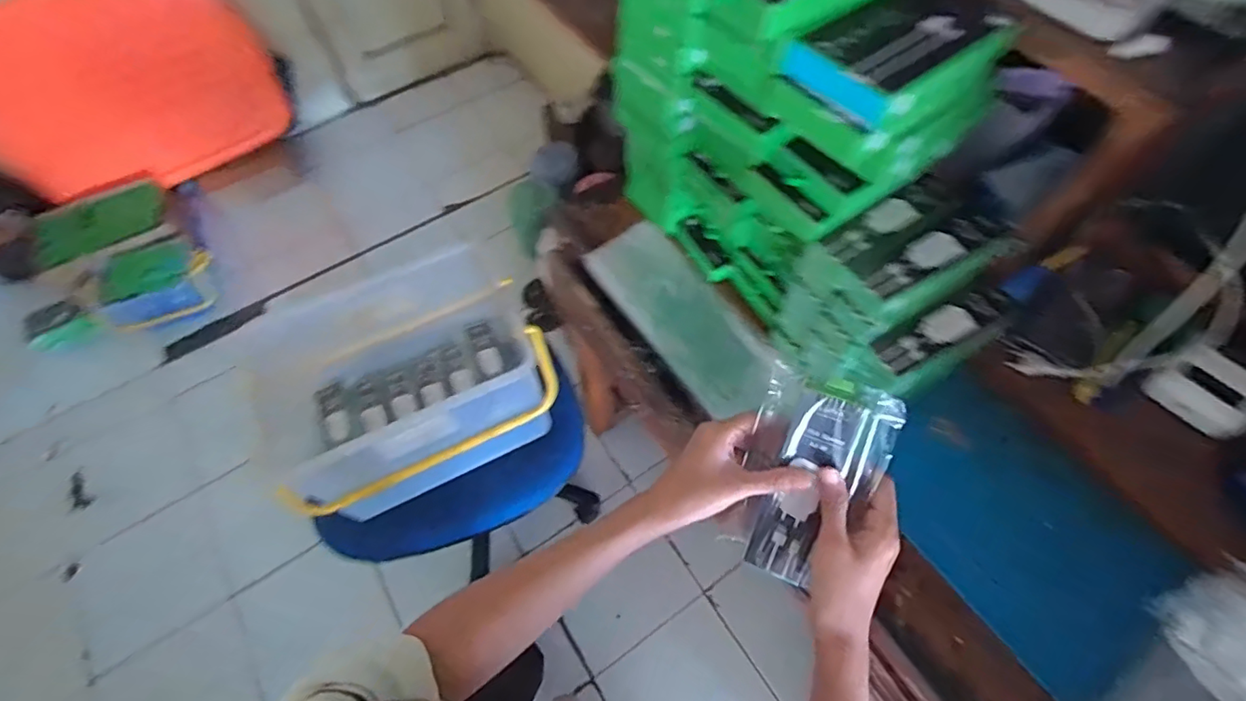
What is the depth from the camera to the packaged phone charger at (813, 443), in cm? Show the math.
Edge pixels: (853, 384), (785, 582)
Physical span across the line of sight ≈ 15.5 cm
Span in pixels = sqrt((853 - 785)^2 + (582 - 384)^2) = 209 px
Focal length ≈ 540 px
Distance from the camera = focal length * physical span / span in pixels = 540 * 15.5 / 209 = 40.0 cm
